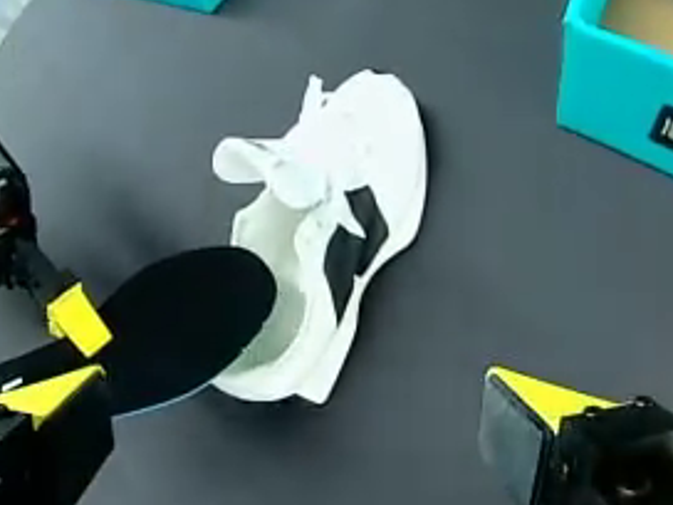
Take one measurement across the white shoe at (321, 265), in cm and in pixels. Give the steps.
Physical size ≈ 25.6 cm
Edges: (319, 83), (323, 402)
Size in pixels = √((323 − 319)² + (402 − 83)²) = 319 px
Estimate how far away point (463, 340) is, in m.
0.381
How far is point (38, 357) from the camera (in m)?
0.274
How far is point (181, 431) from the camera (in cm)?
44.1
